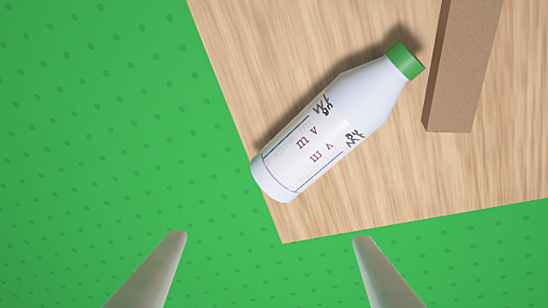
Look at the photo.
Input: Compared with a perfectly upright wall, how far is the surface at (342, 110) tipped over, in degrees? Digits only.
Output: 63
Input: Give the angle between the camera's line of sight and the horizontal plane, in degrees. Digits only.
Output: 59
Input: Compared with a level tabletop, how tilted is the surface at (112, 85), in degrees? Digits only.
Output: 0
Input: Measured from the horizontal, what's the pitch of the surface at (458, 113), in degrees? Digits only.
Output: 0
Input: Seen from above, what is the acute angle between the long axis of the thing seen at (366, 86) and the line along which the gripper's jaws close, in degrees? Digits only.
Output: 50
